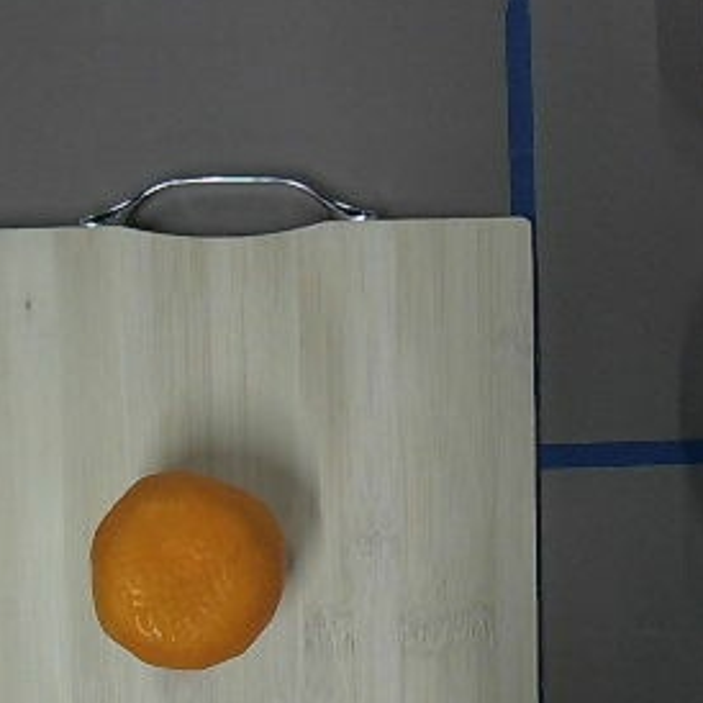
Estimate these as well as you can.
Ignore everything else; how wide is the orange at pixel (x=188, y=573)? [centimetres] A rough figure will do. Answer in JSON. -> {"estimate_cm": 7}
